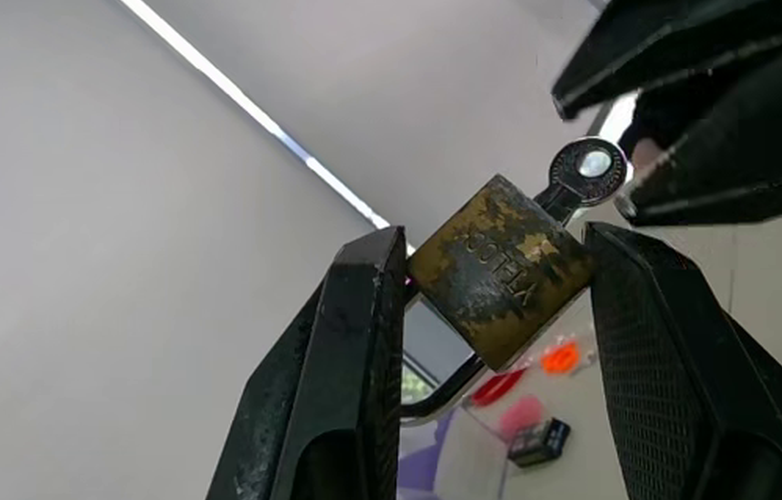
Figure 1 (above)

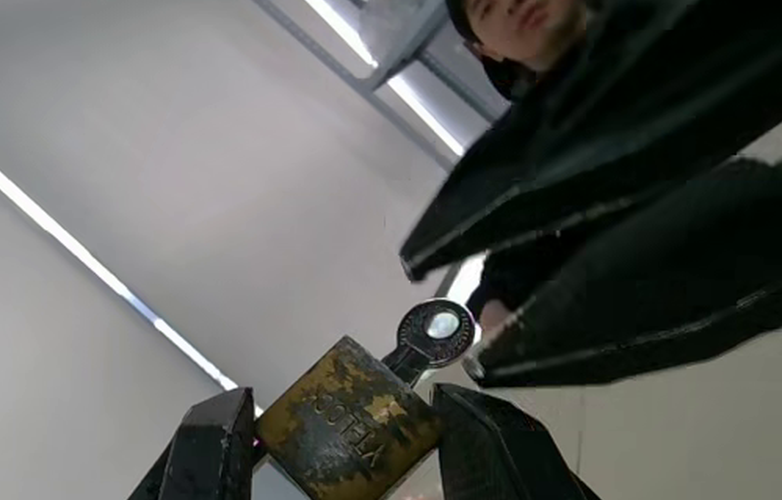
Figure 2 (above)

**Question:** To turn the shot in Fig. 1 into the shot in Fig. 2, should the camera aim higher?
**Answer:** yes

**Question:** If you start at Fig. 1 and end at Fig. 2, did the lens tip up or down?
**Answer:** up

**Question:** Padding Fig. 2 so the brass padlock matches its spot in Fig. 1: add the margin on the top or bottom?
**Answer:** bottom

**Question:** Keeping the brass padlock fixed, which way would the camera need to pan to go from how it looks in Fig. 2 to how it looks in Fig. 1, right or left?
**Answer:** left

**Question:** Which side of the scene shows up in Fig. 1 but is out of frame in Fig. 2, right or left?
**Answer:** left

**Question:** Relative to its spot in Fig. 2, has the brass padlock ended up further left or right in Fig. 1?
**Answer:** right

